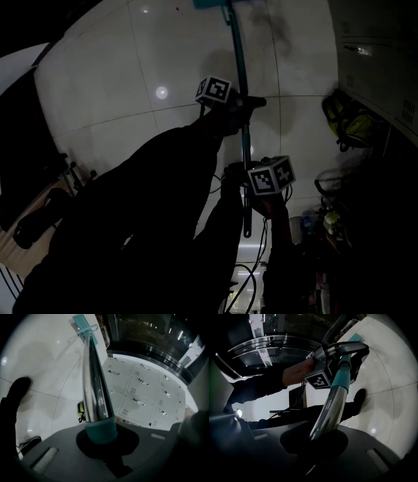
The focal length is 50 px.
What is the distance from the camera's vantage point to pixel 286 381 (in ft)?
0.520

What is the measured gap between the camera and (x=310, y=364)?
126mm

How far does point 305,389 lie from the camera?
2.465 metres

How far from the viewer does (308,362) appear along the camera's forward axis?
12.6 centimetres

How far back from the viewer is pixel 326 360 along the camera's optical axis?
107 mm

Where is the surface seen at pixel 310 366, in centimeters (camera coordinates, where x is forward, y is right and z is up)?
(12.9, -1.2, 8.8)

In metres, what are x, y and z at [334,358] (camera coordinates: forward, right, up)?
(0.106, 0.056, 0.103)

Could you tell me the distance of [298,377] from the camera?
0.491ft

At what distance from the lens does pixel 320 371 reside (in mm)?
103

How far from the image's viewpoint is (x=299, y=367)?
0.138 metres

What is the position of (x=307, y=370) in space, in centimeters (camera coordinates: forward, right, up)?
(13.4, -1.9, 7.9)

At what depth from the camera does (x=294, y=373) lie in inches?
5.74
